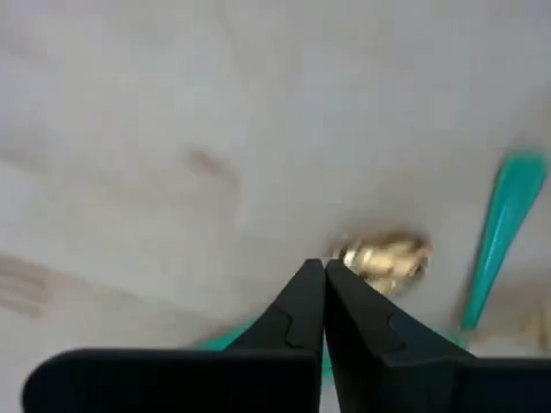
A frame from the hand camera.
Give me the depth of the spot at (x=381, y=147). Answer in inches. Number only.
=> 7.1
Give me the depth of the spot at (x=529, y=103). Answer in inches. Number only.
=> 6.8
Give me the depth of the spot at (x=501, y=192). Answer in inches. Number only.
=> 6.9
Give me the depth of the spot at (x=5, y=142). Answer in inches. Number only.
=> 7.6
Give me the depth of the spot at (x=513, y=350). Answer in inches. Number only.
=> 7.1
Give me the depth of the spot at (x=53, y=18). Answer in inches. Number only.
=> 7.3
